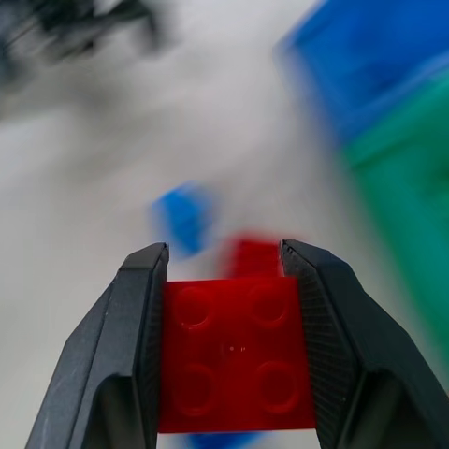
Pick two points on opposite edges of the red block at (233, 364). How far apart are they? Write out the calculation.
Real size: about 3.1 cm
Edge pixels: (230, 278), (237, 431)
Size in pixels = sqrt((237 - 230)^2 + (431 - 278)^2) = 153 px
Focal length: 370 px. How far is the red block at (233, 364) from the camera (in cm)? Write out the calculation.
Depth = focal length * real size / size in pixels = 370 * 3.1 / 153 = 7.5 cm
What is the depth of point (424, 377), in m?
0.057
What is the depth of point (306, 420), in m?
0.073
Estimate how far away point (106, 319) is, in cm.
6.6
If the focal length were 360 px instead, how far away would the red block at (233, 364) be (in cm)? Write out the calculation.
Depth = focal length * real size / size in pixels = 360 * 3.1 / 153 = 7.3 cm
